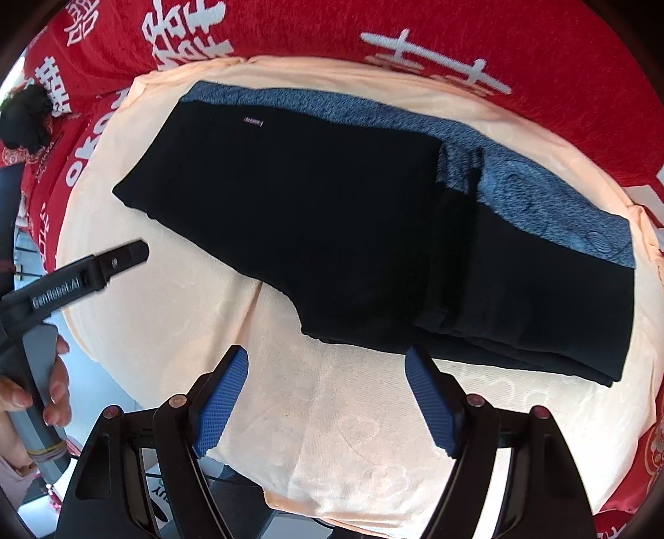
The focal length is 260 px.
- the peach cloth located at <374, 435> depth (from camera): 17.0 centimeters
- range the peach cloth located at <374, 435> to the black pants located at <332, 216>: 17.5 centimeters
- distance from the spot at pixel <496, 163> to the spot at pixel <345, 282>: 14.5 centimeters
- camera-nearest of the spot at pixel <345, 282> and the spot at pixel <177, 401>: The spot at pixel <177, 401>
